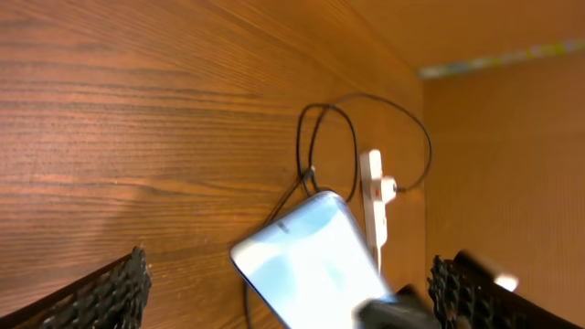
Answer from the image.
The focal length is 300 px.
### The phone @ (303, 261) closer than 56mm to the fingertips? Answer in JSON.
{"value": false}

